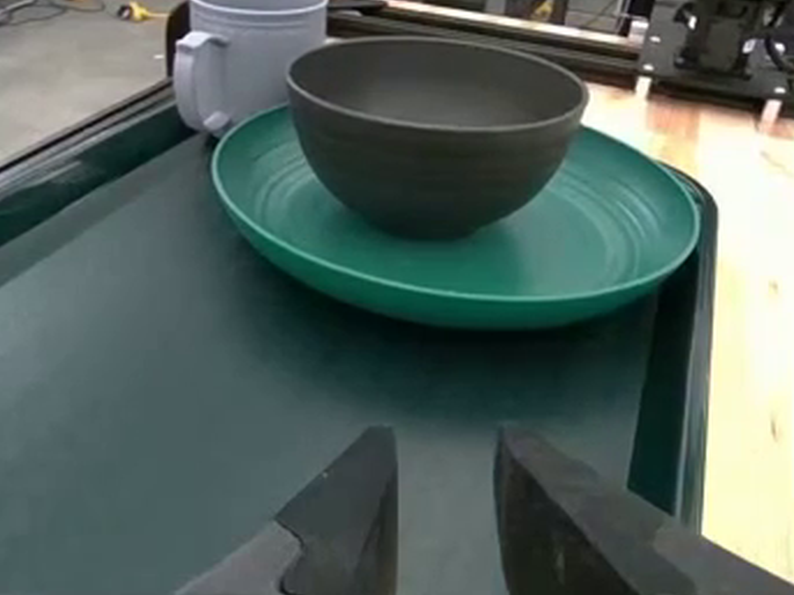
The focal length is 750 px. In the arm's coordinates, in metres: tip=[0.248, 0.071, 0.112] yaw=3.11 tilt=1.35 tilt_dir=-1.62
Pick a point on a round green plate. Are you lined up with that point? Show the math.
Round green plate: pixel (582, 251)
Where the gripper would land if lowered straight down: below the picture
Gap right in the picture: about 0.102 m
Gap up in the picture: about 0.278 m
Picture right, in the arm's axes = (cos(yaw), sin(yaw)) = (cos(3.11), sin(3.11)) = (-1.000, 0.032)
Picture up, in the arm's axes = (-sin(yaw), cos(yaw)) = (-0.032, -1.000)
Move = gap right * picture right + gap up * picture up = 0.102 * (-1.000, 0.032) + 0.278 * (-0.032, -1.000) = (-0.111, -0.275) m
New position = tip + move = (0.248, 0.071) + (-0.111, -0.275) = (0.137, -0.204) m
Distance to move = sqrt((-0.111)^2 + (-0.275)^2) = 0.297 m
Lined up (within 0.02 m)? 0.297 >= 0.02, so no
